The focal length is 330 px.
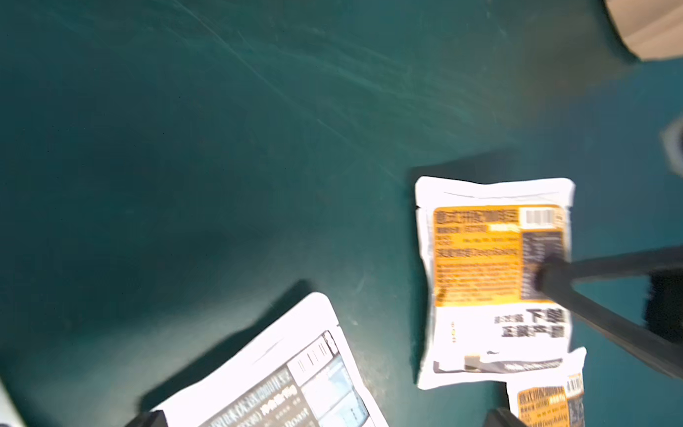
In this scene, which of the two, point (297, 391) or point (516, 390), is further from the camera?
point (516, 390)

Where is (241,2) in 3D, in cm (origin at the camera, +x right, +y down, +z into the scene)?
(-4.7, -9.2, 15.2)

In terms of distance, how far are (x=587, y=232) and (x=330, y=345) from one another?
0.237m

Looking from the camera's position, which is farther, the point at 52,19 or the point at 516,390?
the point at 516,390

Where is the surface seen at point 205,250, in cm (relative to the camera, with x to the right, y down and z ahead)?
(-6.1, 1.6, 14.6)

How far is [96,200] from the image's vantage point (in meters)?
0.128

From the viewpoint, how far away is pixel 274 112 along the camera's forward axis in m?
0.160

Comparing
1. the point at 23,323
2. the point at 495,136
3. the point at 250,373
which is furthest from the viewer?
the point at 495,136

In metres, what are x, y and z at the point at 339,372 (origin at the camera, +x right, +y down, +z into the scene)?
(-0.001, 0.077, 0.173)

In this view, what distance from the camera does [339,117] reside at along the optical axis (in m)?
0.176

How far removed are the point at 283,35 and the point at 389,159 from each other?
0.269 feet

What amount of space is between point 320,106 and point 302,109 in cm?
1.0

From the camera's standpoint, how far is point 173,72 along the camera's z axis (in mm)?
140

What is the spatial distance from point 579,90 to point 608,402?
0.250 metres

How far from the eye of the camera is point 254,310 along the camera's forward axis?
0.515 feet

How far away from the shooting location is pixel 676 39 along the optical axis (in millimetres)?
271

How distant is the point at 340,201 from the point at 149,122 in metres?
0.095

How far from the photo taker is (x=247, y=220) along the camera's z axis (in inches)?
6.09

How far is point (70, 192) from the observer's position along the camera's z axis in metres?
0.124

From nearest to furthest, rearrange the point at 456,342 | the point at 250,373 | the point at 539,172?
the point at 250,373 → the point at 456,342 → the point at 539,172

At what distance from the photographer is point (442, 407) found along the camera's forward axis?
21.2 centimetres

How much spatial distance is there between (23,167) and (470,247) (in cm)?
21.0

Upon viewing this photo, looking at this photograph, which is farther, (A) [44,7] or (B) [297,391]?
(B) [297,391]
